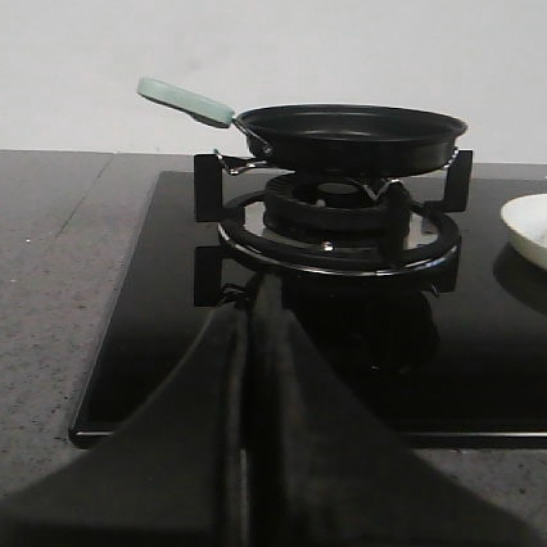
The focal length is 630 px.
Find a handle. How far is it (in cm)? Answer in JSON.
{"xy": [207, 111], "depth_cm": 37.2}
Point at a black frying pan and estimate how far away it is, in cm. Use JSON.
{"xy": [284, 135], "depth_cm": 37.8}
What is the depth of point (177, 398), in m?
0.081
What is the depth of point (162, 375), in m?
0.289
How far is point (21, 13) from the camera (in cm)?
66.5
